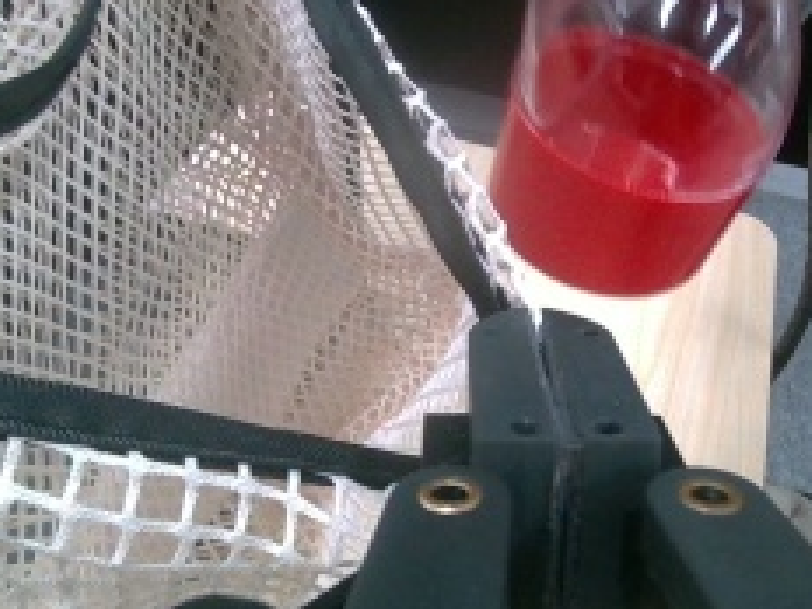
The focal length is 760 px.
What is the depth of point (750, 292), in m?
0.467
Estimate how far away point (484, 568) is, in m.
0.060
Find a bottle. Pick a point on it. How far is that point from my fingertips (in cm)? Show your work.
Where the fingertips would meet: pixel (523, 376), depth ≈ 11.4 cm
Bottle: pixel (656, 68), depth ≈ 15.7 cm
Forward = object depth - fingertip depth = 15.7 - 11.4 = 4.3 cm
Right of the fingertips ≈ 3.1 cm
Down from the fingertips ≈ -6.1 cm
Straight-line distance = √(forward² + right² + down²) = √(4.3² + 3.1² + (-6.1)²) = 8.1 cm
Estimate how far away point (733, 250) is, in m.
0.491
